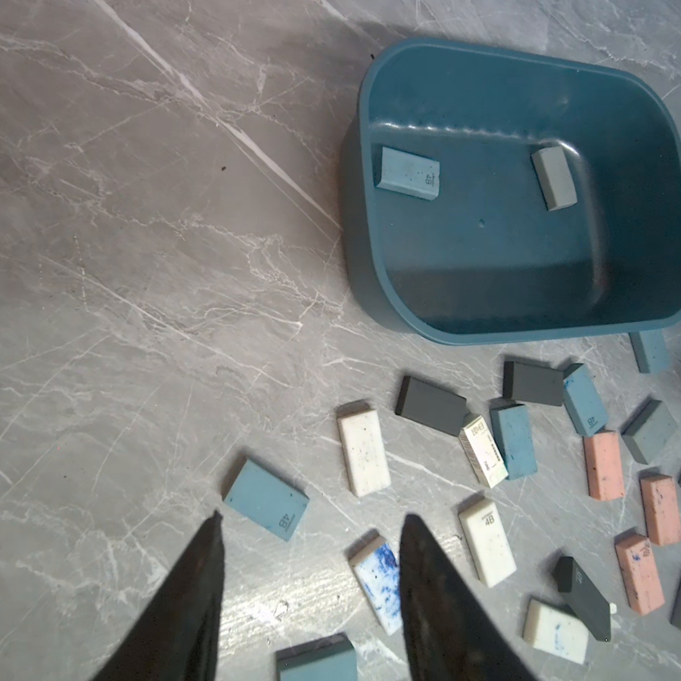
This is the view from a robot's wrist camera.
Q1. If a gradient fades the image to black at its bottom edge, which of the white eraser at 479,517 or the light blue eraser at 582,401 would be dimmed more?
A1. the white eraser

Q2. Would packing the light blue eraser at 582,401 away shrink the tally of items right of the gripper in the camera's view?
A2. yes

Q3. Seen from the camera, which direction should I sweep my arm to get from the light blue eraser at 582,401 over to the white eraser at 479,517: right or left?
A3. left

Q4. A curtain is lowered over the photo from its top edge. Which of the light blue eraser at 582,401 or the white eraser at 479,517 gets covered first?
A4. the light blue eraser

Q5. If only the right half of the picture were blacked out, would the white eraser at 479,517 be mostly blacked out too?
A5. yes

